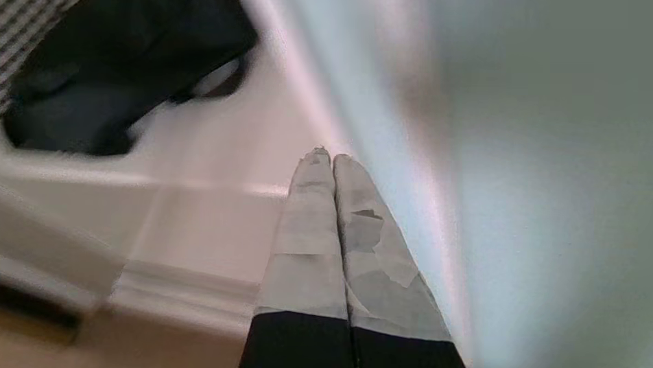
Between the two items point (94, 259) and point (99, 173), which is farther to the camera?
point (94, 259)

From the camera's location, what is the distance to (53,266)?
2.892 feet

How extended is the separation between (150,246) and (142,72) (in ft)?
2.14

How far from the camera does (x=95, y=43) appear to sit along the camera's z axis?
0.55 m

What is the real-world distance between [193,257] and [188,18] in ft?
2.08

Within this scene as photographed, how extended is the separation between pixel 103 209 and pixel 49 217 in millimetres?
137

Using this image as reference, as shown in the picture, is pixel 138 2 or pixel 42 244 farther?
pixel 42 244

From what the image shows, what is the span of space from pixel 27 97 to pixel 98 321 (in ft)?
2.56

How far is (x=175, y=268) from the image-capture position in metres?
1.03

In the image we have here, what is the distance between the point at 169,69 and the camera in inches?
21.55

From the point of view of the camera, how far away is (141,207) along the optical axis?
3.579 ft

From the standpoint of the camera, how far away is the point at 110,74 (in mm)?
525

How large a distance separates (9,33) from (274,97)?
46.7 centimetres

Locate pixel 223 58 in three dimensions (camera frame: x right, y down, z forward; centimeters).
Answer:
(-13.5, -16.2, 55.9)

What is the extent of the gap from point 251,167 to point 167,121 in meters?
0.17

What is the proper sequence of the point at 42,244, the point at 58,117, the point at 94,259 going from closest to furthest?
the point at 58,117
the point at 42,244
the point at 94,259

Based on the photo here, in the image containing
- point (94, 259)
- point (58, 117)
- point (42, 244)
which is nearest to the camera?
point (58, 117)

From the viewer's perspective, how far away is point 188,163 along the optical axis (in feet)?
1.75

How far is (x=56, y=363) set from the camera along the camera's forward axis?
3.470ft

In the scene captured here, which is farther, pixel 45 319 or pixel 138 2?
pixel 45 319

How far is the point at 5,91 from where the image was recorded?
0.67 metres

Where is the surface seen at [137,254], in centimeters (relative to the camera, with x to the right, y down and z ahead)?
(-48.4, 17.9, 107.4)

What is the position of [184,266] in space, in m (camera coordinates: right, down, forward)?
(-0.344, 0.198, 1.023)
